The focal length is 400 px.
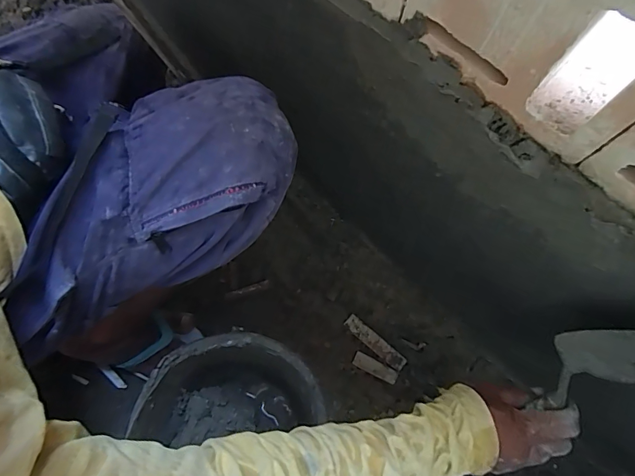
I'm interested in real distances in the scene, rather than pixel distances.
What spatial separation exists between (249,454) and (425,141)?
13.50 inches

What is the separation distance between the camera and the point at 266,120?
39.6 centimetres

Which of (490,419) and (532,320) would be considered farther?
(532,320)

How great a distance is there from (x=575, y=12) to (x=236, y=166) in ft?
0.915

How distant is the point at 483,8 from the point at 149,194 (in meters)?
0.319

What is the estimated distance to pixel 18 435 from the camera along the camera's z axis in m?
0.188

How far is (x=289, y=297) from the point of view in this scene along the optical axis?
713 mm

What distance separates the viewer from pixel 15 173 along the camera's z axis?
351mm

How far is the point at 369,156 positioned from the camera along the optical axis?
1.811 feet

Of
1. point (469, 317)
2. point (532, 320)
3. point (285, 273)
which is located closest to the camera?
point (532, 320)

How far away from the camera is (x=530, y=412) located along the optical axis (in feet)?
1.350

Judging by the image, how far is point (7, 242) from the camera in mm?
353

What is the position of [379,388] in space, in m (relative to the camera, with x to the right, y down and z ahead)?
(0.102, 0.248, 0.675)

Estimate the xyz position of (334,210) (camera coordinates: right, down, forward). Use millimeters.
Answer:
(30, -51, 759)

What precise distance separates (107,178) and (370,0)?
0.990ft

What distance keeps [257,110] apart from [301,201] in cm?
36.3

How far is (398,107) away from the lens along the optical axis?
0.429 meters

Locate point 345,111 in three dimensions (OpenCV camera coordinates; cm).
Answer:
(3.4, -16.0, 51.3)

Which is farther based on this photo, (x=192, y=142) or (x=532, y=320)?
(x=532, y=320)

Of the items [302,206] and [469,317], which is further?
[302,206]

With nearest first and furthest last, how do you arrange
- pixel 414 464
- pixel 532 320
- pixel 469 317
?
pixel 414 464
pixel 532 320
pixel 469 317

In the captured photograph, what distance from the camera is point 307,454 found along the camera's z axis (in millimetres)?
348

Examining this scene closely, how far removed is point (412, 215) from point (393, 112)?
0.177 m
